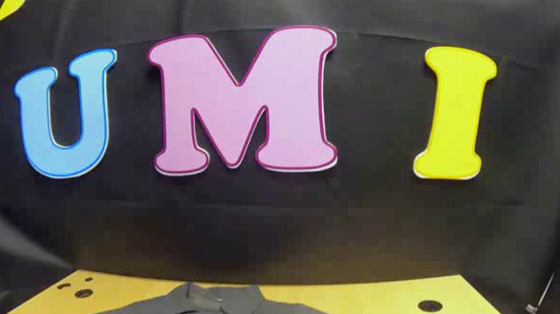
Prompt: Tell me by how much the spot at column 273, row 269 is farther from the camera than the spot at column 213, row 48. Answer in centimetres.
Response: My estimate is 12.9 cm.

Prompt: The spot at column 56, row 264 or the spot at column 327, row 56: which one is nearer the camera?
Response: The spot at column 327, row 56 is closer to the camera.

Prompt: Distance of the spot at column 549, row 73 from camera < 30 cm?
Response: no

